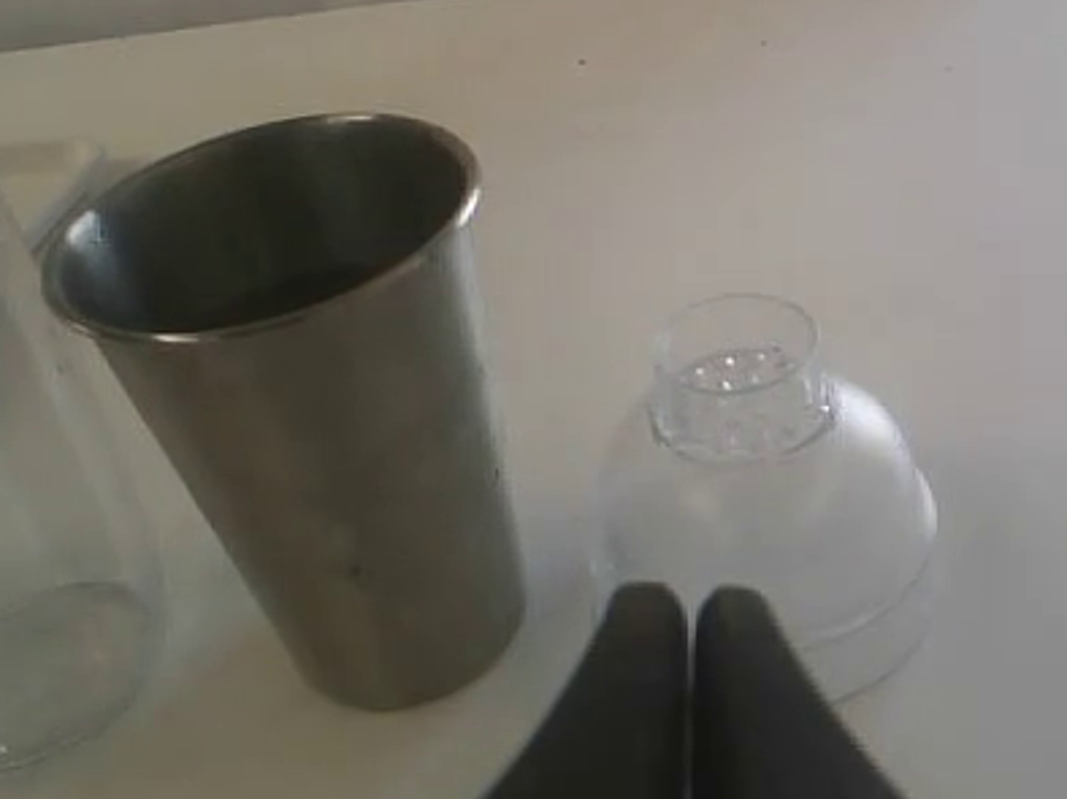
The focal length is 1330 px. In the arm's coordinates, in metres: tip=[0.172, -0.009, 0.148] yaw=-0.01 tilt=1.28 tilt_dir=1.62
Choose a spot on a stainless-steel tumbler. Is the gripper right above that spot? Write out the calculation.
Stainless-steel tumbler: pixel (269, 283)
Where the gripper would land: below the image
Gap right in the image ≈ -0.108 m
Gap up in the image ≈ 0.190 m
Image right, in the arm's axes = (cos(yaw), sin(yaw)) = (cos(-0.01), sin(-0.01)) = (1.000, -0.010)
Image up, in the arm's axes = (-sin(yaw), cos(yaw)) = (0.010, 1.000)
Move = gap right × image right + gap up × image up = -0.108 × (1.000, -0.010) + 0.190 × (0.010, 1.000) = (-0.106, 0.191) m
Target = tip + move = (0.172, -0.009) + (-0.106, 0.191) = (0.066, 0.182) m
Length of the move = √((-0.106)² + 0.191²) = 0.218 m
Lined up (within 0.02 m)? 0.218 ≥ 0.02, so no
